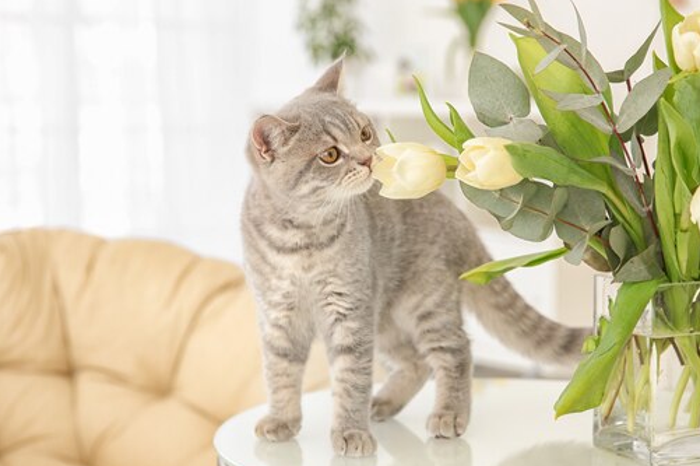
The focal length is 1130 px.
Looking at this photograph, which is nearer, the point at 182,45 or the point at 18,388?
the point at 18,388

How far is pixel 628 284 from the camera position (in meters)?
1.16

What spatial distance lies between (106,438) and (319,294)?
1.12 m

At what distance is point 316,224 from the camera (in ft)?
4.50

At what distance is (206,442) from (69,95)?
9.63ft

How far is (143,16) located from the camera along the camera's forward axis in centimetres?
503

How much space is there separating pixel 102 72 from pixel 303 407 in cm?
365

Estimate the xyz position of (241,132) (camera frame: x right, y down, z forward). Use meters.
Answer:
(-0.52, -0.48, 5.37)

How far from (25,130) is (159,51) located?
704 mm

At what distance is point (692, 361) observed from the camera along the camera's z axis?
3.81ft

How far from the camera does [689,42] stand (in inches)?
42.6

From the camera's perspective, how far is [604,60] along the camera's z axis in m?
4.23

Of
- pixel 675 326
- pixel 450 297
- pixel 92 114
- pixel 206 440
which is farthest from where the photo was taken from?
pixel 92 114

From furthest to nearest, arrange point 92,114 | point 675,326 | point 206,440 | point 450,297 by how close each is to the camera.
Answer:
point 92,114 → point 206,440 → point 450,297 → point 675,326

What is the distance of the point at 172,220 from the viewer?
5171mm

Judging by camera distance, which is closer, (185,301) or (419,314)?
(419,314)

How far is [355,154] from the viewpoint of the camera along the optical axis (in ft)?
4.41

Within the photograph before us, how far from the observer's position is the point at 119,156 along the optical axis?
501cm

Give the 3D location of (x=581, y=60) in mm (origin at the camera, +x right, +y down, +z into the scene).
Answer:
(228, -169, 1107)

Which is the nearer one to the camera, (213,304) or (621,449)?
(621,449)

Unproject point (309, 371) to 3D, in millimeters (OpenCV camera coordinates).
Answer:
(-75, 257, 2101)

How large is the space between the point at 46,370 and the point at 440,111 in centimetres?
221

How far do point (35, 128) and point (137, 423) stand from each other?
2.79 meters
